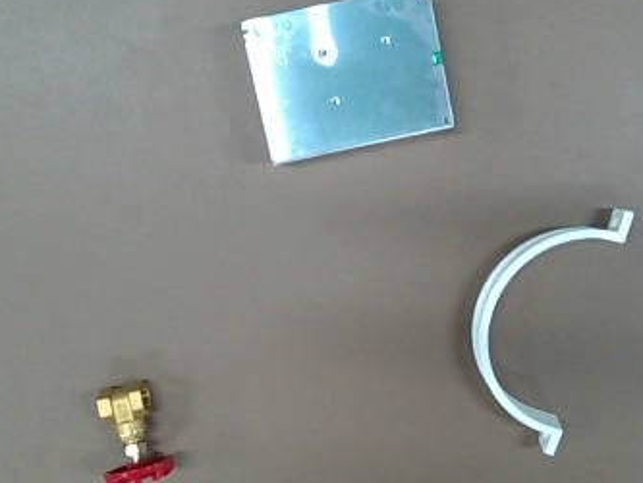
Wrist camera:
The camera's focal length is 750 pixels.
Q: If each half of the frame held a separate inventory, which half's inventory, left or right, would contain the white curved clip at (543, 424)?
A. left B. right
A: B. right
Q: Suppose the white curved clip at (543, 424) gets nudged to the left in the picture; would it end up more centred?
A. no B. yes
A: B. yes
